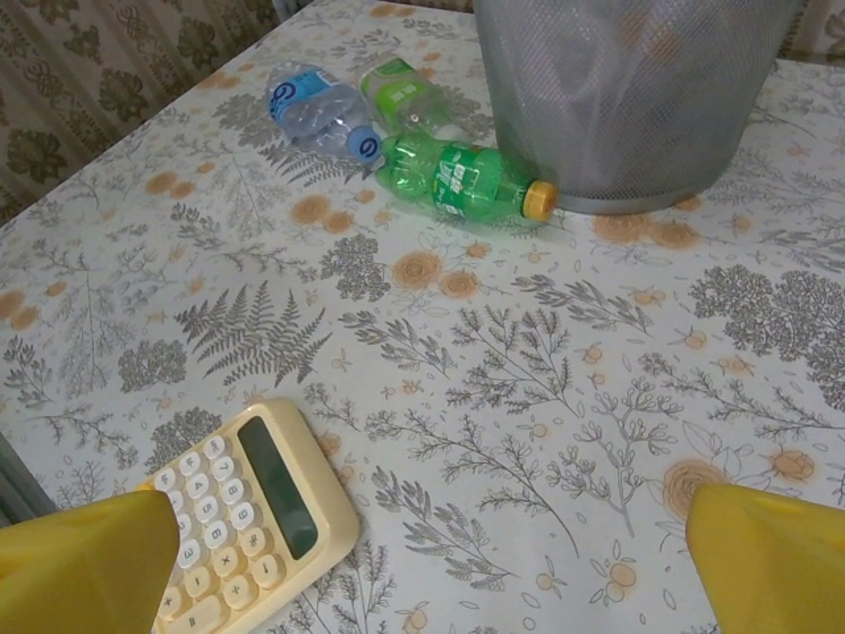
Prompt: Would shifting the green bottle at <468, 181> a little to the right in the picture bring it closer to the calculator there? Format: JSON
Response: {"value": "no"}

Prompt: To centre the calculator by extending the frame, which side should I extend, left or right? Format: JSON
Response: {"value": "left"}

